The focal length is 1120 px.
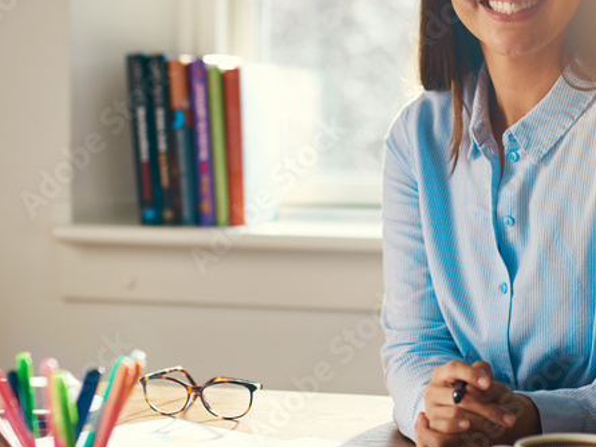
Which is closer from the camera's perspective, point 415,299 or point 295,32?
point 415,299

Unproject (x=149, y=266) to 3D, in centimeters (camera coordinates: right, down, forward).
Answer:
(-30, 9, 235)

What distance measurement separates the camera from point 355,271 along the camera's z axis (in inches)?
88.2

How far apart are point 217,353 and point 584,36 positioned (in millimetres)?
1157

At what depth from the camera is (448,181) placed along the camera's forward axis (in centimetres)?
146

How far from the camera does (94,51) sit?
94.6 inches

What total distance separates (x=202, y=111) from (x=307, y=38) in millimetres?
400

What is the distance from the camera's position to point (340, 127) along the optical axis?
2549mm

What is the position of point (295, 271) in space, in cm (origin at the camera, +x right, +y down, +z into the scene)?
(0, 10, 227)

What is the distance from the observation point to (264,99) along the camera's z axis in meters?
2.40

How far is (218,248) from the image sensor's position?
2.30 meters

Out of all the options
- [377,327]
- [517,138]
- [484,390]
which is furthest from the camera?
[377,327]

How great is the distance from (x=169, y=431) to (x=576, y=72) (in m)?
0.68

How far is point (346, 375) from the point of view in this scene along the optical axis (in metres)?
2.28

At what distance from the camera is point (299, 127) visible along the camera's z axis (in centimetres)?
256

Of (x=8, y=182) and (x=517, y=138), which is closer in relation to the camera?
(x=517, y=138)

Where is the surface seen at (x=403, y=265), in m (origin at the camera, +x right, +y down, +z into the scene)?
(0.14, 0.06, 1.46)

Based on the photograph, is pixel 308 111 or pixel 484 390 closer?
pixel 484 390

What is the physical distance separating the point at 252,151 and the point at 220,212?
0.47 ft

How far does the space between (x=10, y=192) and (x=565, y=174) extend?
1.40 m

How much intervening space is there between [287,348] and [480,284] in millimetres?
954

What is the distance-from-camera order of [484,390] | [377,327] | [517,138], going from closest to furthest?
[484,390] < [517,138] < [377,327]

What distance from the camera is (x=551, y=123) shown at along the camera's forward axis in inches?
54.4
